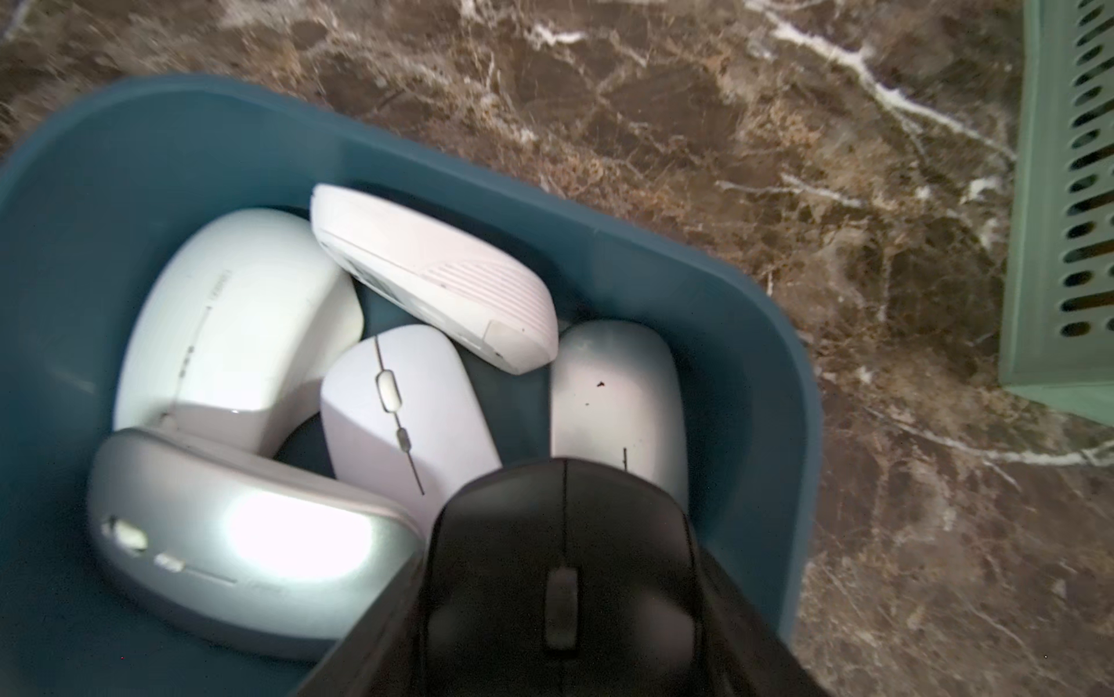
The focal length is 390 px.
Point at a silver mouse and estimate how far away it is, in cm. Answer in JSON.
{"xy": [617, 415], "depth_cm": 15.6}
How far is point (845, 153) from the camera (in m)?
0.216
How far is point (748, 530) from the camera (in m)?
0.135
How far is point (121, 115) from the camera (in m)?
0.115
